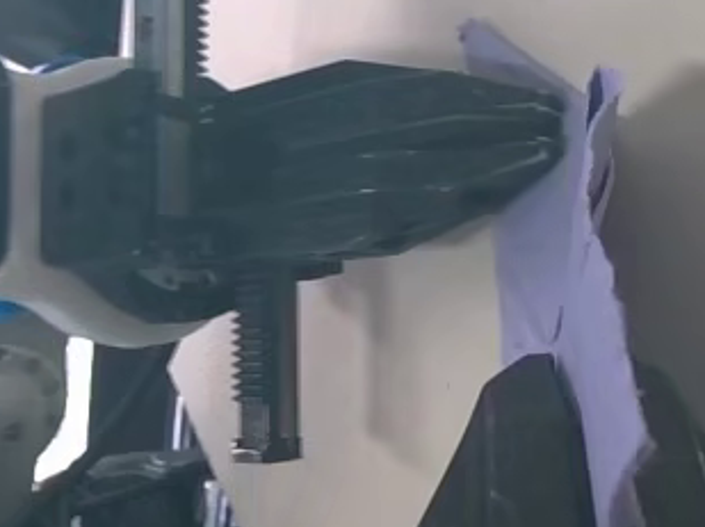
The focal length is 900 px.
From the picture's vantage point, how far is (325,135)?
16.6cm

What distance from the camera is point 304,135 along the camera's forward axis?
168 mm

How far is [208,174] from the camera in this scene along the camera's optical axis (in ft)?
0.59

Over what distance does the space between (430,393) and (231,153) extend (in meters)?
0.07

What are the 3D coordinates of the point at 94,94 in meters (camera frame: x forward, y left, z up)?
(0.180, 0.048, 0.032)

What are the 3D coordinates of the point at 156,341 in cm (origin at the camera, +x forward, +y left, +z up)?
(21.2, 4.4, -1.8)

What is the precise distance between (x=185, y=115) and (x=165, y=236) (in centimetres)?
2.3

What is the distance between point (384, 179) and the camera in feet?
0.52

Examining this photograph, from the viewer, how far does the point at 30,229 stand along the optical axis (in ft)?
0.59

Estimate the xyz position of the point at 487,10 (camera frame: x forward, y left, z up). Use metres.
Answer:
(0.176, -0.027, 0.050)

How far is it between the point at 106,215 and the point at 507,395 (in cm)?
11.7

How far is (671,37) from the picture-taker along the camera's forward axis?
12.4 cm

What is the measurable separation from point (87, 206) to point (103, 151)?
0.01 m

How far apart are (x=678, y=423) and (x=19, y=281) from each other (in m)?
0.14

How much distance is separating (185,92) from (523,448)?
12.9 cm

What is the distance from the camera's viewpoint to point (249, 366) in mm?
205

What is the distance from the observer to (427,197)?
15.6 cm

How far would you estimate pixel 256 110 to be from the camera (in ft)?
0.58
